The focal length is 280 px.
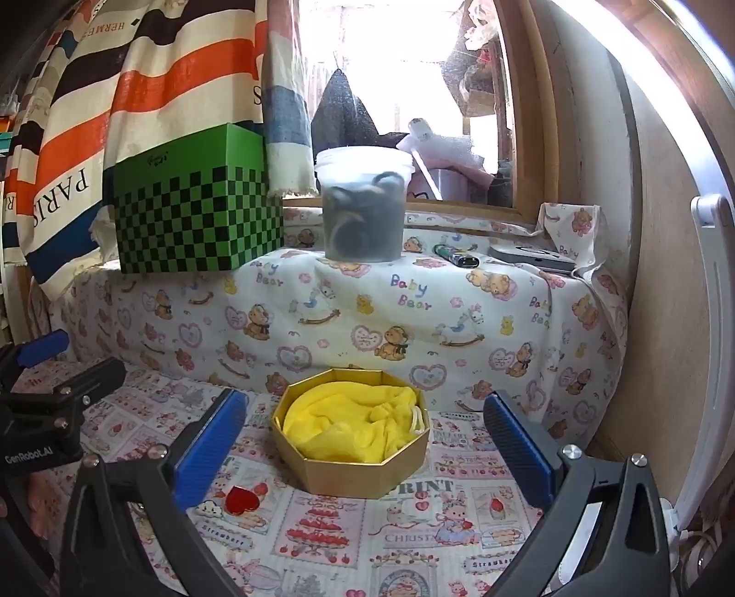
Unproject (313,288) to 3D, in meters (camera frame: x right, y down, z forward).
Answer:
(-0.045, -0.019, 0.243)

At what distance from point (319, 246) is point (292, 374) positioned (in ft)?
0.508

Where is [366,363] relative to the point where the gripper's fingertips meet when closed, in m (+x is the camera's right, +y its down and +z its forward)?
(0.000, 0.014, 0.133)

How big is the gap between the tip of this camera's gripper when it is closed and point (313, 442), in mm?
66

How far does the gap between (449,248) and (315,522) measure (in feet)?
0.885

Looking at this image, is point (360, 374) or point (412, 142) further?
point (412, 142)

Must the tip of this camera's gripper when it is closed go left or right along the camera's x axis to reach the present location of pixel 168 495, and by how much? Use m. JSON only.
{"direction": "left", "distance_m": 0.050}

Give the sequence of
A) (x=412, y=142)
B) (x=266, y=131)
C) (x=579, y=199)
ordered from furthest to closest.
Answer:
(x=412, y=142)
(x=579, y=199)
(x=266, y=131)

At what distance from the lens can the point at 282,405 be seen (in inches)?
8.32

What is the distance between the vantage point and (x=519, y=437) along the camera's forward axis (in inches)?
2.83

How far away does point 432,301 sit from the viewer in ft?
0.748

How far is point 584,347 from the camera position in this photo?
23.0 cm

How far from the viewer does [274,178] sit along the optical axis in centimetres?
25.1

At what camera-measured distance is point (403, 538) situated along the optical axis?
13.1 cm

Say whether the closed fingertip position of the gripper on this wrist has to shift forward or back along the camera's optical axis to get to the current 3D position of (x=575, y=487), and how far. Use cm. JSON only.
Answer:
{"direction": "back", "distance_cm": 8.5}

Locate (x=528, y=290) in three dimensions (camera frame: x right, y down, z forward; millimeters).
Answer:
(145, -17, 220)

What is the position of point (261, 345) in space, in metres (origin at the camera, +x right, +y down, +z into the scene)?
(-0.104, 0.035, 0.265)

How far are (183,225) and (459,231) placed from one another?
30.1 centimetres

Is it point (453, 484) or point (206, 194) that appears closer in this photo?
point (453, 484)

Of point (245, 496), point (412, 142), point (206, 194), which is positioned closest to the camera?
point (245, 496)

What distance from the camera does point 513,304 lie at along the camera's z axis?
0.224m

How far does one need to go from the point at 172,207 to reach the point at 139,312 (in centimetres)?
16.0

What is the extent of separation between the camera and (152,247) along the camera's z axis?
0.718 ft

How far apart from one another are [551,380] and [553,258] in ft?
0.408

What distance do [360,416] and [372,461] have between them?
0.187ft

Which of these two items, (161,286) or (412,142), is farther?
(412,142)

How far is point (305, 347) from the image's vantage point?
261mm
